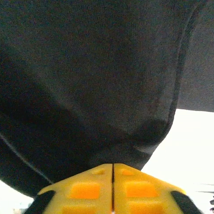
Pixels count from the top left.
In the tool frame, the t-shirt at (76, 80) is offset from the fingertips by 21 mm left, 42 mm up and 30 mm forward.
